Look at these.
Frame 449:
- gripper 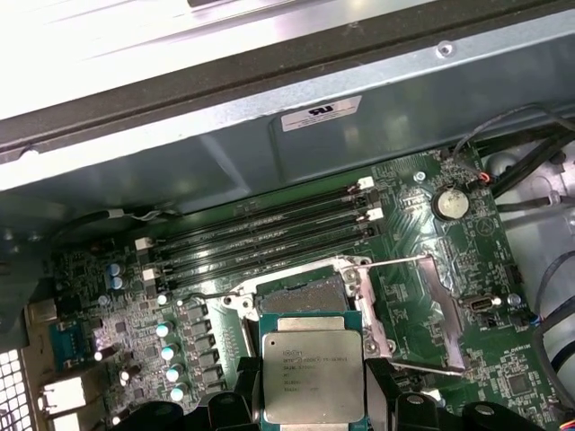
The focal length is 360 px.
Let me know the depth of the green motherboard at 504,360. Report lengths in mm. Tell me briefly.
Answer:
227 mm or so.
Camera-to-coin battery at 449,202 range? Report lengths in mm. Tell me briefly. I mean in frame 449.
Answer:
233 mm or so.
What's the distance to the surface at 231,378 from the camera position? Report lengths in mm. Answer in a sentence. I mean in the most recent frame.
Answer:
It's roughly 229 mm from the lens.
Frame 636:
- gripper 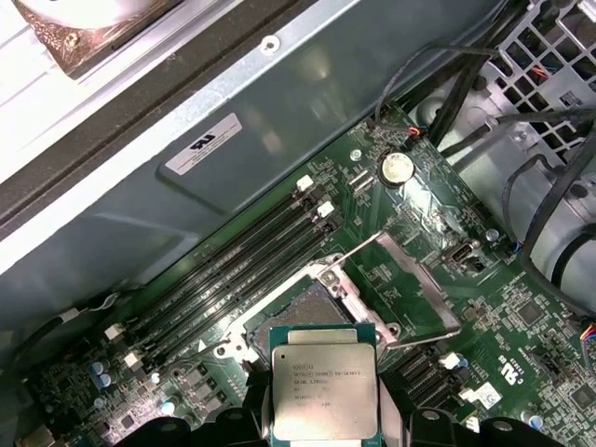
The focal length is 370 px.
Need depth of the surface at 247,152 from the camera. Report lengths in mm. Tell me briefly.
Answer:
Looks like 168 mm.
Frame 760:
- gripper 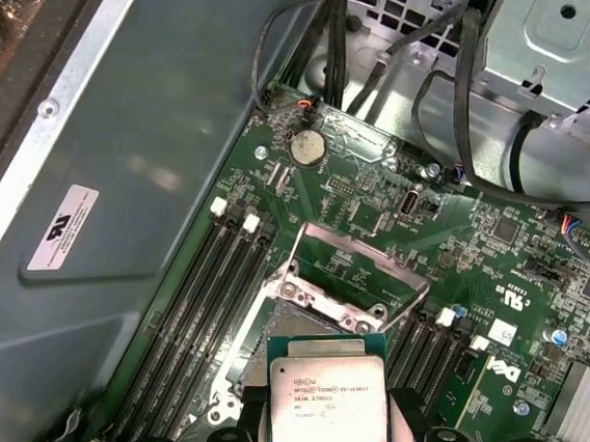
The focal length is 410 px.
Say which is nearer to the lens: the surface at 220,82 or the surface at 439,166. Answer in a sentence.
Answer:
The surface at 220,82 sits closer.
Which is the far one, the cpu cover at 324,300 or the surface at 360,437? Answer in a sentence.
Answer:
The cpu cover at 324,300 is the farther one.
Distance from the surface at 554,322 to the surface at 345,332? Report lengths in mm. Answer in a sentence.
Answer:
It's about 117 mm.
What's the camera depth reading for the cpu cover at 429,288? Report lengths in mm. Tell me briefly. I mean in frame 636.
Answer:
Depth: 233 mm.
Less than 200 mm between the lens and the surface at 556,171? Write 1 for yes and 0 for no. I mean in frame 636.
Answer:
0
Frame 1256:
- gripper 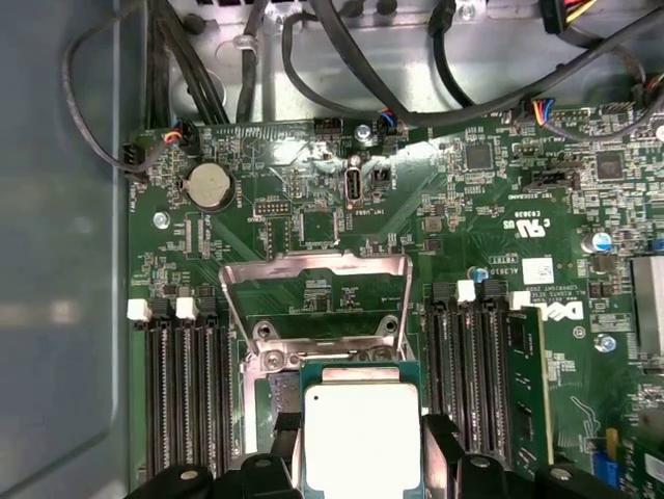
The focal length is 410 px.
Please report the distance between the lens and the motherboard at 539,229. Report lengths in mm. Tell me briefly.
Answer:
Around 182 mm.
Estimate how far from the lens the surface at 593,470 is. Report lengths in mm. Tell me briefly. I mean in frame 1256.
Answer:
Looks like 173 mm.
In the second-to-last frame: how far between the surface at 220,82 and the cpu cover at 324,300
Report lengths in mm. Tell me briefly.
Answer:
~124 mm
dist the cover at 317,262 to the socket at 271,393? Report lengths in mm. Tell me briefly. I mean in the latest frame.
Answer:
Roughly 60 mm.
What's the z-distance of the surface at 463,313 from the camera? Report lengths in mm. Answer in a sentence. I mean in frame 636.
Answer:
The camera is 231 mm from the surface at 463,313.
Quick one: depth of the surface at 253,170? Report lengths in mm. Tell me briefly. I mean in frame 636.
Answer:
Estimated at 197 mm.
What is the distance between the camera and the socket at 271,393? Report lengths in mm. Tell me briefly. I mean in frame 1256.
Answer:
Somewhere near 176 mm.
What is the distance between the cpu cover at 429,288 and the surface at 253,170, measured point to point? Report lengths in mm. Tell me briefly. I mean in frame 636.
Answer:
roughly 132 mm
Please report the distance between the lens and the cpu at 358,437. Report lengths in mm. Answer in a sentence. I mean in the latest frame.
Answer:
It's roughly 146 mm from the lens.
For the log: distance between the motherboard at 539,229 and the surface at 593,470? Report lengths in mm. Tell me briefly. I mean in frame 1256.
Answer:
Best guess: 105 mm.
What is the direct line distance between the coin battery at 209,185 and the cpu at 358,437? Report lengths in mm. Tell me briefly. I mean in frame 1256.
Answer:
approx 122 mm
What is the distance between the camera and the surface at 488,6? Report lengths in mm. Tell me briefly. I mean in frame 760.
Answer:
Approximately 181 mm.
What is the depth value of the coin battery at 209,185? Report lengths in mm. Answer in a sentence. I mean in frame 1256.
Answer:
I'd say 183 mm.
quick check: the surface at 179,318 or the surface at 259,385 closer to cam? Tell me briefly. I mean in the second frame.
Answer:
the surface at 259,385
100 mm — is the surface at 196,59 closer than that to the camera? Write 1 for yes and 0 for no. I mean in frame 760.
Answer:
0
